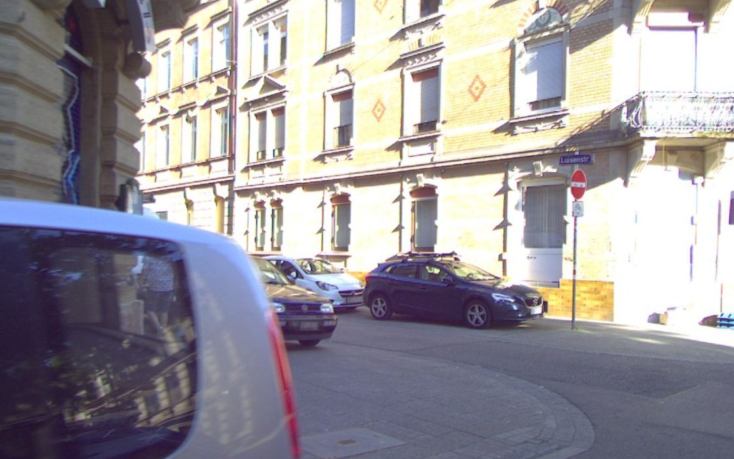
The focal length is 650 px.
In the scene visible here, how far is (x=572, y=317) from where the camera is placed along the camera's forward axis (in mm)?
15619

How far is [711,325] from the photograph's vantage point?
14.6m

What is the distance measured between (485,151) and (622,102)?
366 centimetres

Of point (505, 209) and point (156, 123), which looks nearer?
point (505, 209)

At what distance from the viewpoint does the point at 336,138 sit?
22.9 meters

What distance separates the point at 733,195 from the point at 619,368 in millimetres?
9092

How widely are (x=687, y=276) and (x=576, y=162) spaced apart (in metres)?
3.50

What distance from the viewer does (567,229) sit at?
16405 mm

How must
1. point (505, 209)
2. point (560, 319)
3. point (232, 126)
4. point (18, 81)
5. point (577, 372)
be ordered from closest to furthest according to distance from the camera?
point (18, 81), point (577, 372), point (560, 319), point (505, 209), point (232, 126)

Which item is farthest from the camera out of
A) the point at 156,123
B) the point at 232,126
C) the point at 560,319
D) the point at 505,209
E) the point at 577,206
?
the point at 156,123

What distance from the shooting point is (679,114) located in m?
14.6

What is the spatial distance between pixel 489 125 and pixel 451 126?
49.8 inches

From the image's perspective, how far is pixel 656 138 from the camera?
48.3ft

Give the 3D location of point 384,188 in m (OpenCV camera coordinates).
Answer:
(0.52, -1.23, 20.78)

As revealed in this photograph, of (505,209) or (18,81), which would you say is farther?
(505,209)

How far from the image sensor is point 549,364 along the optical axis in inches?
357

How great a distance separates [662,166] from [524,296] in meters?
4.78

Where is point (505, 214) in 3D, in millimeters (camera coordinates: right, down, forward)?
(3617, -383, 17697)

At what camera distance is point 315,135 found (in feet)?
76.4

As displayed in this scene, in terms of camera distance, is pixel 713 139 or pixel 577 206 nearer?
pixel 577 206

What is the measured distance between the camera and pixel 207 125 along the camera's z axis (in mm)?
28443

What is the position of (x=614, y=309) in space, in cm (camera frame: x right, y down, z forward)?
(562, 178, 1545)

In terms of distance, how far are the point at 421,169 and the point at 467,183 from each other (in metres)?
1.66
